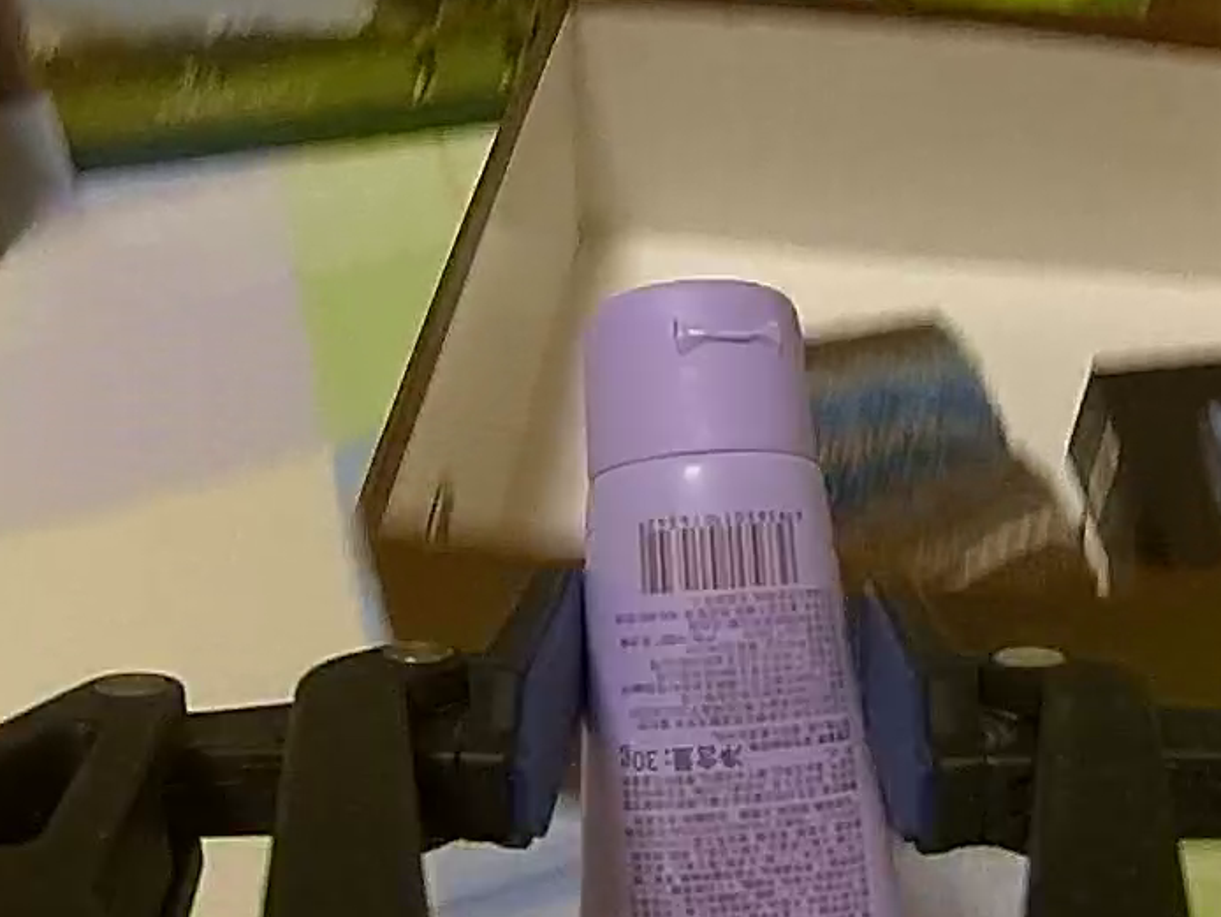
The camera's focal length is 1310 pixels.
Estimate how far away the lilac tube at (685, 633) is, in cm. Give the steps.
Physical size: about 2.7 cm
Edge pixels: (588, 650), (844, 607)
Apparent size = sqrt((844 - 588)^2 + (650 - 607)^2) = 260 px
Depth = focal length * physical size / apparent size = 1310 * 2.7 / 260 = 13.6 cm
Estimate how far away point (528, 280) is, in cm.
41.5
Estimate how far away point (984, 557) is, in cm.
34.8
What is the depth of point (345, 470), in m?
0.421
